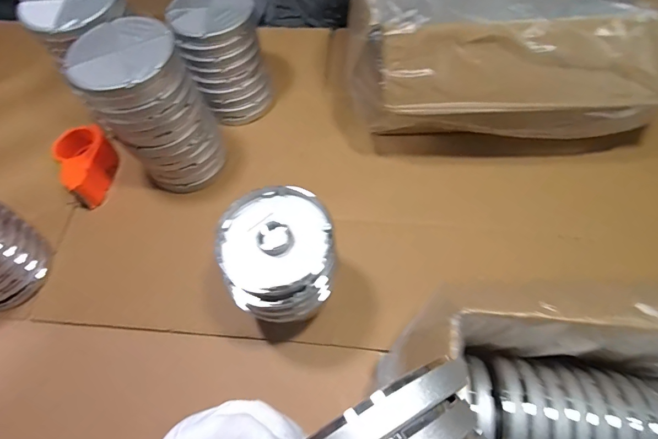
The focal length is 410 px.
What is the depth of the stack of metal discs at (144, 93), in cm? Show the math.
Endpoints: (95, 27), (212, 179)
True size ≈ 30.0 cm
Size in the image = √((212 - 95)² + (179 - 27)²) = 192 px
Depth = focal length × true size / size in the image = 410 × 30.0 / 192 = 64.1 cm
